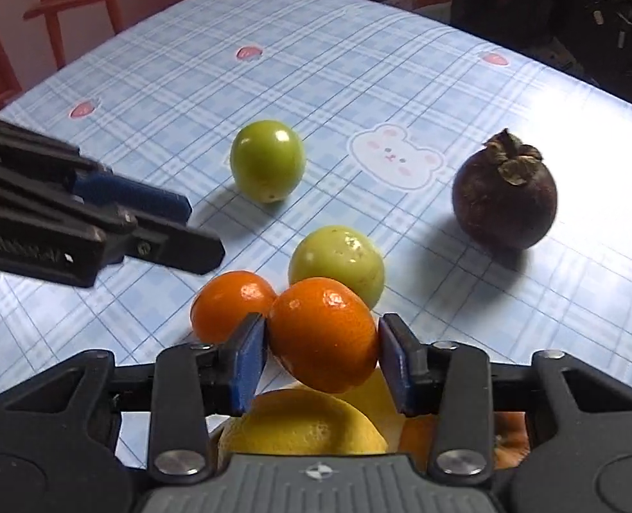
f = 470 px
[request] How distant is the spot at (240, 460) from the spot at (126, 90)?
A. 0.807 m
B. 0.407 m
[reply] B
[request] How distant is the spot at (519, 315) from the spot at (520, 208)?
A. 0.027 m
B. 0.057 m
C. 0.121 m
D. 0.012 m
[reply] B
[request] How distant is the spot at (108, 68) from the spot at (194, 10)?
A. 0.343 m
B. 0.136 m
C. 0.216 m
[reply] B
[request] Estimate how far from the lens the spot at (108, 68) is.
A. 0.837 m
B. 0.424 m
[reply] B
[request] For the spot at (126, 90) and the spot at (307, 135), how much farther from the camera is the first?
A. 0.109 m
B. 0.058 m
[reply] B
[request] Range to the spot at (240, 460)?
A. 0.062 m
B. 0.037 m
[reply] A
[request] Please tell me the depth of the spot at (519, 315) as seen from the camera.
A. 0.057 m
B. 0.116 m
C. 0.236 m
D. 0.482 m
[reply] C
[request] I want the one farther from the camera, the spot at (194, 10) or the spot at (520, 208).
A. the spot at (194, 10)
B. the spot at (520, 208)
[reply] A
